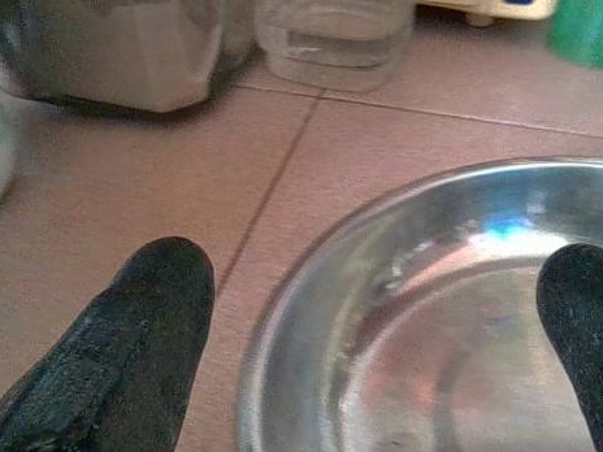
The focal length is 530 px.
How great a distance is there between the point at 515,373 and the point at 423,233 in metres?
0.055

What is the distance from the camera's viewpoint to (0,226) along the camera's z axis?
21.2 centimetres

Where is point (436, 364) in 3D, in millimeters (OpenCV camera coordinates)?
(42, 43, 159)

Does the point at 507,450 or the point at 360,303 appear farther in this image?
the point at 360,303

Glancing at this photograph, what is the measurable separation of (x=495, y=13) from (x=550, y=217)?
0.594ft

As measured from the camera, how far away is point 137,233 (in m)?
0.210

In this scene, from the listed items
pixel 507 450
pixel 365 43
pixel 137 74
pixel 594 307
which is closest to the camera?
pixel 594 307

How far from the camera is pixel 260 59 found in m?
0.307

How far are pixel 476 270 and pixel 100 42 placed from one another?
0.181 meters

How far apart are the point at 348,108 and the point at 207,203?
0.324 feet

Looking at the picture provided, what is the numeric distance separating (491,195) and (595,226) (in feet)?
0.128

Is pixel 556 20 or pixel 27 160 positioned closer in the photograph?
pixel 27 160

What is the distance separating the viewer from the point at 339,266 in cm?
16.6

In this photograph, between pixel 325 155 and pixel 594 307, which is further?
pixel 325 155

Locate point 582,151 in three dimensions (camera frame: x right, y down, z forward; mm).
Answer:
(138, -37, 246)

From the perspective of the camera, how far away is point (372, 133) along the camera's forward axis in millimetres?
259

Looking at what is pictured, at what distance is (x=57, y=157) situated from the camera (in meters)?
0.243

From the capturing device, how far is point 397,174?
0.235 metres

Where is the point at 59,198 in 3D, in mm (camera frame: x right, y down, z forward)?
(-100, -11, 225)

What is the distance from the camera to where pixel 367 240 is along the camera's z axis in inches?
6.75

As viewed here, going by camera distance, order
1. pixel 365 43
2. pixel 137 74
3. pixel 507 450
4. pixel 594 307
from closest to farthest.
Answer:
pixel 594 307 < pixel 507 450 < pixel 137 74 < pixel 365 43

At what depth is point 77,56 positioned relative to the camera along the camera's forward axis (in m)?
0.237

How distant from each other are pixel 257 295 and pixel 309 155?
0.286ft
